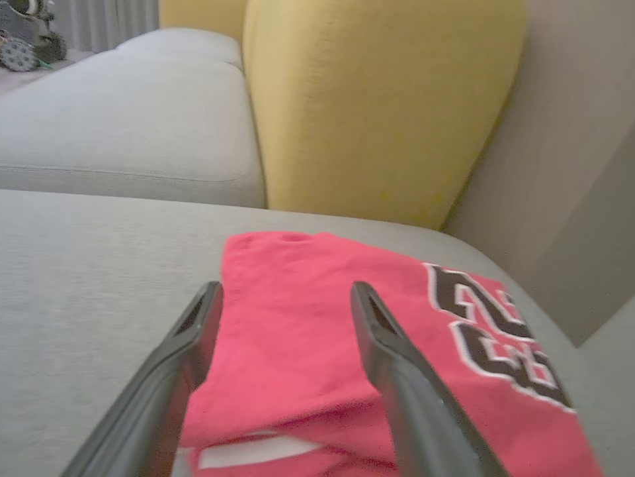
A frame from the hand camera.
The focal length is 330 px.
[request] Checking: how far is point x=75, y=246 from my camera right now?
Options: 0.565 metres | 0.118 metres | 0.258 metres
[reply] 0.258 metres
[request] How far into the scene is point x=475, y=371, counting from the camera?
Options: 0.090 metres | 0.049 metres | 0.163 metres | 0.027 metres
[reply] 0.163 metres
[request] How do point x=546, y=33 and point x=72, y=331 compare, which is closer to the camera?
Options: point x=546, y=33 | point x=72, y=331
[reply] point x=72, y=331
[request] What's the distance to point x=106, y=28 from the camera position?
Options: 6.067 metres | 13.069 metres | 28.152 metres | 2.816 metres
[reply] 2.816 metres
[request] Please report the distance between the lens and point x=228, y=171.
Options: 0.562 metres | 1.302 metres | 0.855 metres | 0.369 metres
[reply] 0.562 metres
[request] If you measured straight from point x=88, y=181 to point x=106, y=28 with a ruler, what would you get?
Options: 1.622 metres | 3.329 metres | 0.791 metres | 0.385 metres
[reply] 3.329 metres
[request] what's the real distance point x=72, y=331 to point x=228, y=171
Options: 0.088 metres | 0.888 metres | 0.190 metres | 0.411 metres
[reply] 0.411 metres
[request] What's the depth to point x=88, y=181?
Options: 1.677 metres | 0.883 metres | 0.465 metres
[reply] 0.465 metres
